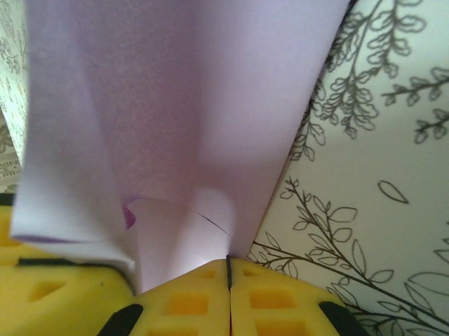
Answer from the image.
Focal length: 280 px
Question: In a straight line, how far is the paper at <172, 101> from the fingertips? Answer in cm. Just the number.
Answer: 6.0

